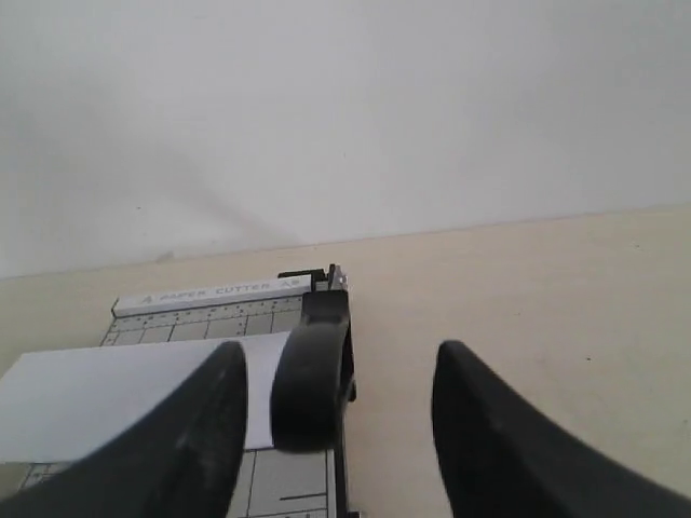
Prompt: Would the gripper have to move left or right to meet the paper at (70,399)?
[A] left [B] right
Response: [A]

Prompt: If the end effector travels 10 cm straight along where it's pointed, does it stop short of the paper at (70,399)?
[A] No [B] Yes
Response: [B]

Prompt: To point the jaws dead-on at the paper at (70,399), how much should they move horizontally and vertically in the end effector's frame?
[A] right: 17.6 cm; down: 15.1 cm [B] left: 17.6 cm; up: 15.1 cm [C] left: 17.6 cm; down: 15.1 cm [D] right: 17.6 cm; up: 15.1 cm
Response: [C]

